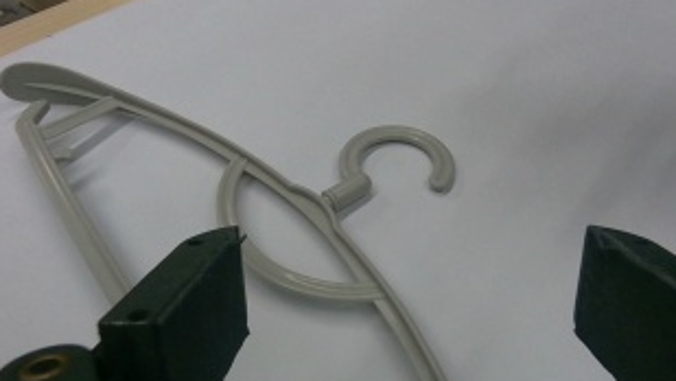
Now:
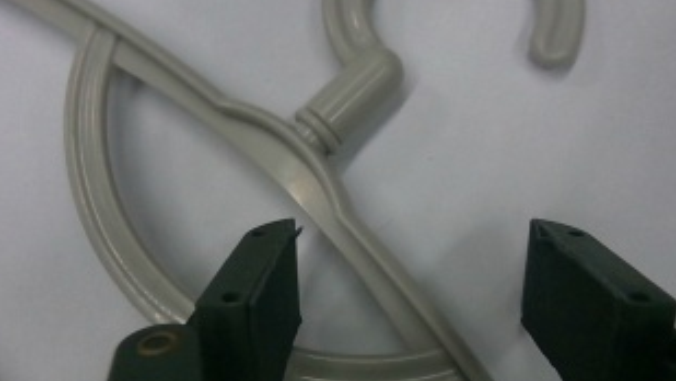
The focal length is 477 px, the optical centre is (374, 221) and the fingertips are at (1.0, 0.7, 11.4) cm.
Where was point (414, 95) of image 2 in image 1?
[376, 197]
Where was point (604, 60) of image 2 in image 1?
[464, 190]
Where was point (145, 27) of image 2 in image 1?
[259, 161]
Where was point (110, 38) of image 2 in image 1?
[245, 160]
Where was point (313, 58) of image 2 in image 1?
[331, 178]
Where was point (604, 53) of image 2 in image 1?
[464, 188]
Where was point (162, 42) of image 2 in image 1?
[266, 167]
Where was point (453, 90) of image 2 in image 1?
[394, 196]
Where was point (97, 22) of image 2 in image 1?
[240, 154]
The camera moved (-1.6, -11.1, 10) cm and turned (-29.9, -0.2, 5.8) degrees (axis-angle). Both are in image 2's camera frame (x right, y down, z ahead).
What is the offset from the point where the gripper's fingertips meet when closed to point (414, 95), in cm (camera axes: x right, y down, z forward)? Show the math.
Match in image 1: (376, 197)
Lens distortion: small
Without the rotation = (376, 197) rotated by (29.9, 0.2, -5.8) degrees = (361, -86)
Parallax in y = -86 - 95 = -181 px
Pixels from centre = -86 - 221 = -307 px
Depth = (focal length × move down - pixels from centre × move ahead) / parallax = (477 × (-11.1) - (-307) × 10) / (-181) = (-5294.7 - (-3070)) / (-181) = -2224.7 / (-181) = 12.3 cm
Right of the camera = (x - centre x) × depth / focal length = (414 - 374) × 12.3 / 477 = 1.0 cm
Down from the camera = (y - centre y) × depth / focal length = (95 - 221) × 12.3 / 477 = -3.2 cm
From the fingertips = (right, down, depth) - fingertips = (1.0, -3.2, 12.3) - (1.0, 0.7, 11.4) = (0.0, -3.9, 0.9) cm
Between the fingers? no
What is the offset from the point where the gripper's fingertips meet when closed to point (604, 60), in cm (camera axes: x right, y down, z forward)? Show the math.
Match in image 1: (464, 190)
Lens distortion: small
Without the rotation = (464, 190) rotated by (29.9, 0.2, -5.8) degrees = (465, -108)
Parallax in y = -108 - 60 = -168 px
Pixels from centre = -108 - 221 = -329 px
Depth = (focal length × move down - pixels from centre × move ahead) / parallax = (477 × (-11.1) - (-329) × 10) / (-168) = (-5294.7 - (-3290)) / (-168) = -2004.7 / (-168) = 11.9 cm
Right of the camera = (x - centre x) × depth / focal length = (604 - 374) × 11.9 / 477 = 5.7 cm
Down from the camera = (y - centre y) × depth / focal length = (60 - 221) × 11.9 / 477 = -4.0 cm
From the fingertips = (right, down, depth) - fingertips = (5.7, -4.0, 11.9) - (1.0, 0.7, 11.4) = (4.7, -4.7, 0.5) cm
Between the fingers? no
